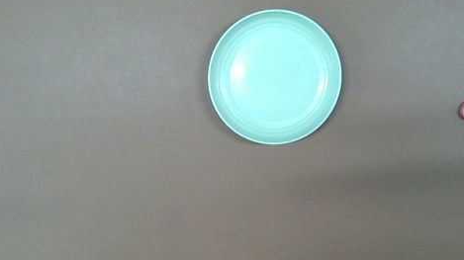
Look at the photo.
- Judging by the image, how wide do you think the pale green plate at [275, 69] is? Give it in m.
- 0.199 m
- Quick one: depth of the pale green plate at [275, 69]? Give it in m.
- 0.591 m
